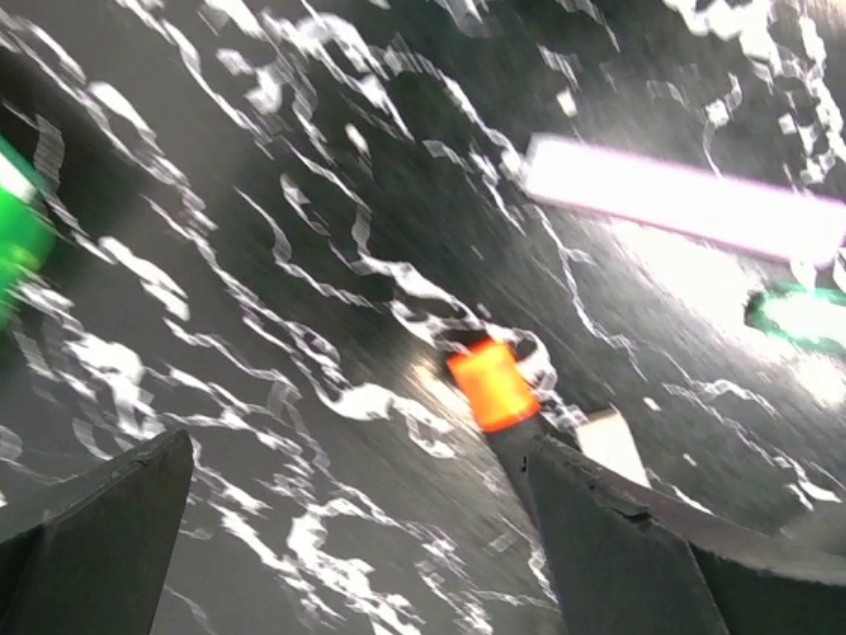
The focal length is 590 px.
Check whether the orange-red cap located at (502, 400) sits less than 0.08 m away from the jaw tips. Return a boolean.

false

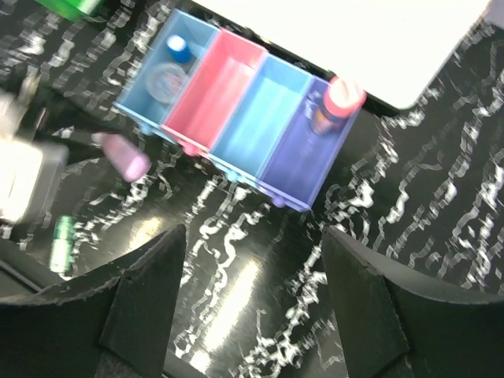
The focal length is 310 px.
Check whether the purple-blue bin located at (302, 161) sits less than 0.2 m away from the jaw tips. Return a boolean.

false

